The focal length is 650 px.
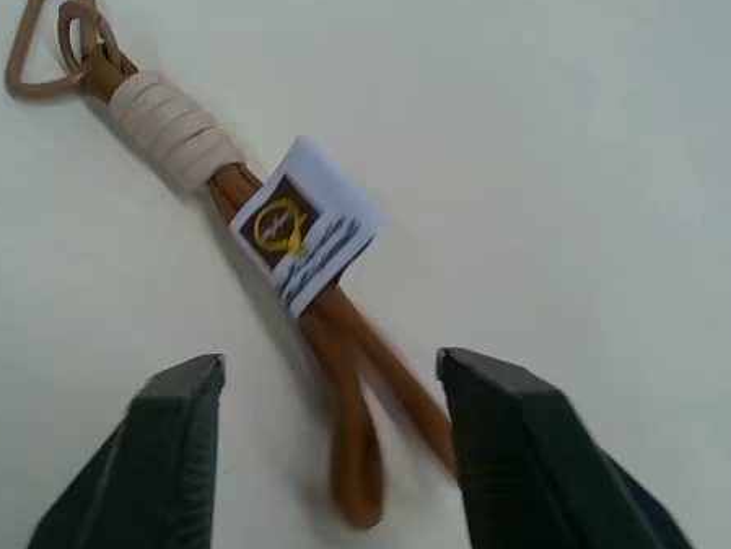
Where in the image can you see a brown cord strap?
(331, 333)

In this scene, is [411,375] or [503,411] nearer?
[503,411]

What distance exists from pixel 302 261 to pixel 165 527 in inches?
3.19

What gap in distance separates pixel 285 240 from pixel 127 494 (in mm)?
82

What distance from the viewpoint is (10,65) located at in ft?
0.51

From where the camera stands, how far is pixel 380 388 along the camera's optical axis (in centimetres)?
13.9

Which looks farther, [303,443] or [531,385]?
[303,443]

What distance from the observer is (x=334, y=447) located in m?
0.12

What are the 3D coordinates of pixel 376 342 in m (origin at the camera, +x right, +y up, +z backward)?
(0.002, -0.015, -0.137)

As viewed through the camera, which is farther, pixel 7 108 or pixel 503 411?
pixel 7 108

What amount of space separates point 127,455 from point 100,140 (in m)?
0.12

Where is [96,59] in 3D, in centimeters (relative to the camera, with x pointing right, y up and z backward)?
(-6.7, 5.3, -15.7)

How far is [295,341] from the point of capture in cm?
14.5

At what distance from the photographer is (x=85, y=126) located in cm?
16.1

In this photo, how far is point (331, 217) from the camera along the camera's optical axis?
0.13 m

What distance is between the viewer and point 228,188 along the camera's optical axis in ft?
0.49

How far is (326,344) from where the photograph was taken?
0.443 feet
